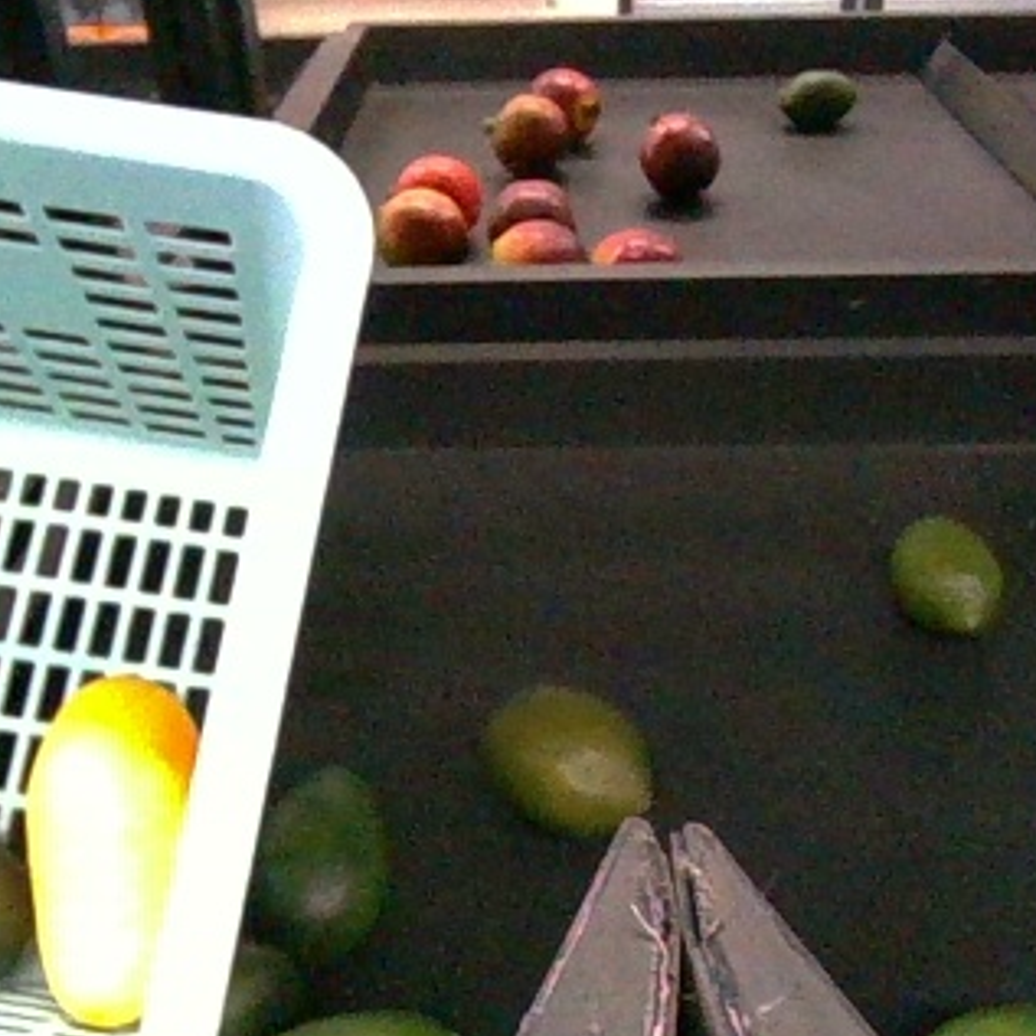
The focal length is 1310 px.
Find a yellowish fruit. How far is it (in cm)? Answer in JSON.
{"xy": [116, 756], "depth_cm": 43.1}
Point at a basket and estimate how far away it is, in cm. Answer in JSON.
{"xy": [37, 331], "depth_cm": 45.6}
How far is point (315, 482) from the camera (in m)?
0.330
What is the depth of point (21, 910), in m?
0.452
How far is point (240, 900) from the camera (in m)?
0.308
